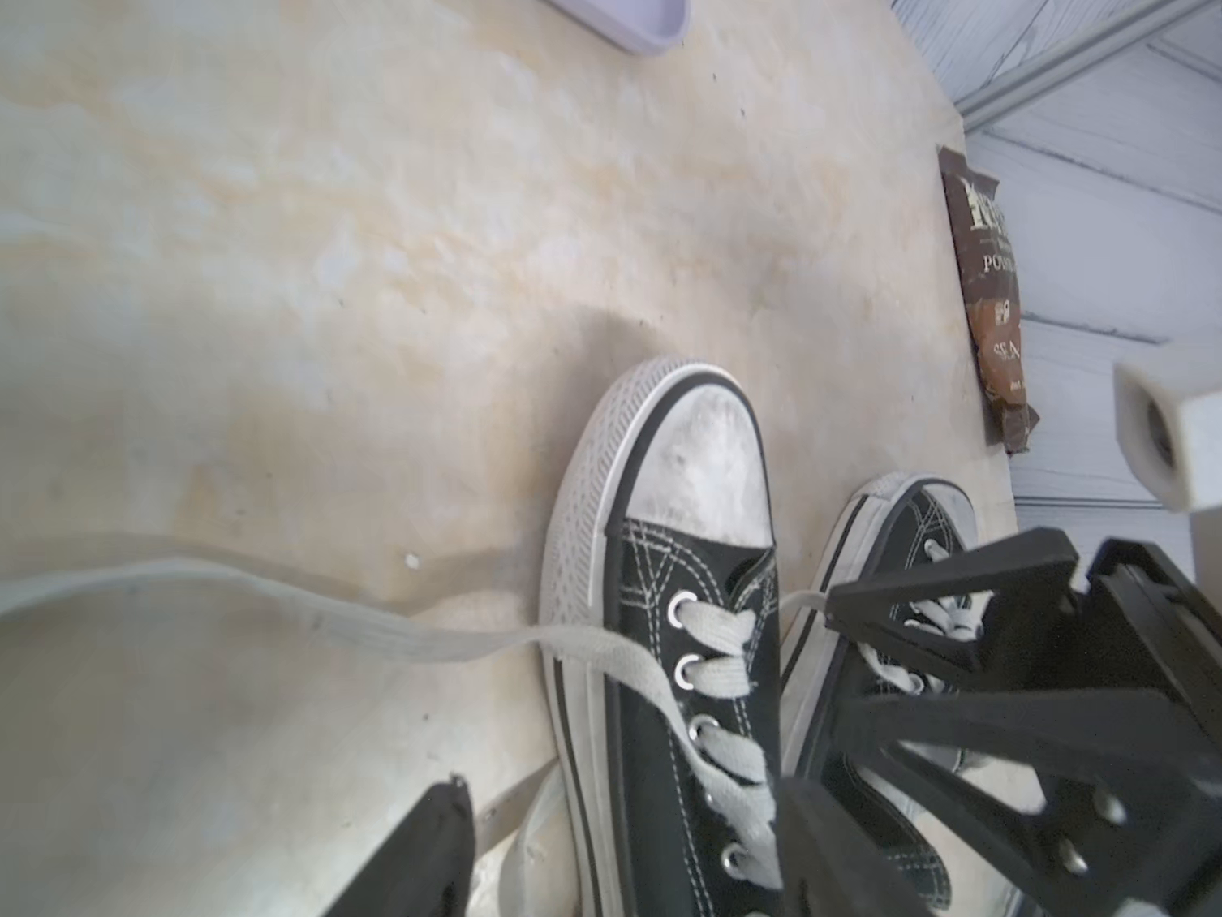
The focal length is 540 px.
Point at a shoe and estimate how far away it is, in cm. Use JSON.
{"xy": [658, 566], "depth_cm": 14.1}
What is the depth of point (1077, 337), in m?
0.59
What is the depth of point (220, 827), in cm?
10.1
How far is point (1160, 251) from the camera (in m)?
0.55
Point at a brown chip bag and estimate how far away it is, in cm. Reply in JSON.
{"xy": [988, 274], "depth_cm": 52.3}
